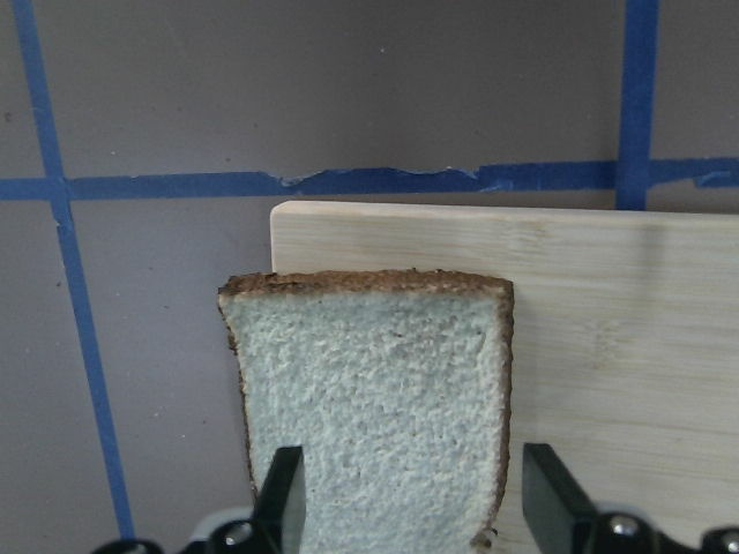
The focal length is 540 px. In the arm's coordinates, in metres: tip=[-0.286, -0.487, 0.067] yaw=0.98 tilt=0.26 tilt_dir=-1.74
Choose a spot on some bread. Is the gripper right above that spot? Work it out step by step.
Bread: pixel (378, 369)
Where the gripper would land: (426, 421)
Gap right in the image ≈ -0.017 m
Gap up in the image ≈ 0.019 m
Image right, in the arm's axes = (cos(yaw), sin(yaw)) = (cos(0.98), sin(0.98)) = (0.557, 0.830)
Image up, in the arm's axes = (-sin(yaw), cos(yaw)) = (-0.830, 0.557)
Move = gap right × image right + gap up × image up = -0.017 × (0.557, 0.830) + 0.019 × (-0.830, 0.557) = (-0.025, -0.004) m
Target = tip + move = (-0.286, -0.487) + (-0.025, -0.004) = (-0.311, -0.491) m
Distance to move = √((-0.025)² + (-0.004)²) = 0.025 m
Lined up (within 0.02 m)? 0.025 ≥ 0.02, so no
